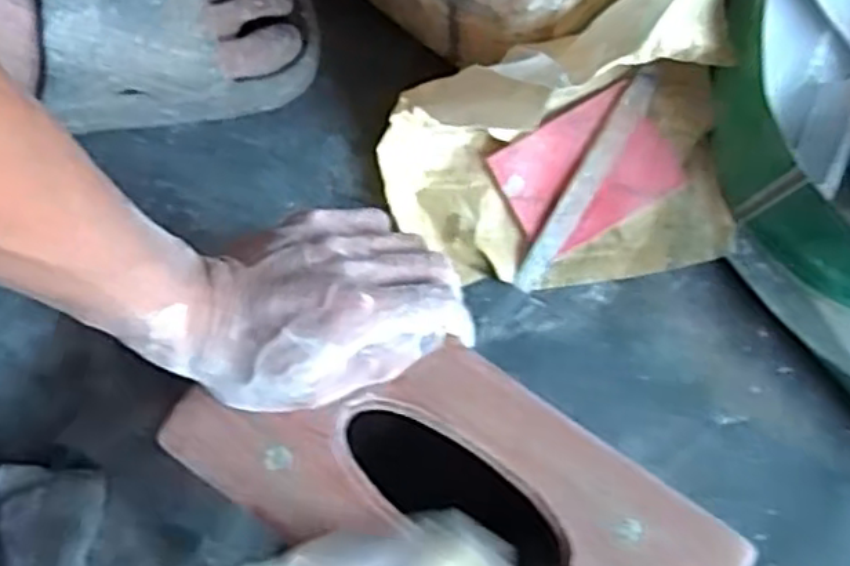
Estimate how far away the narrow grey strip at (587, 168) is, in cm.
53.7
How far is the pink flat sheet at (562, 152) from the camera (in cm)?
54.0
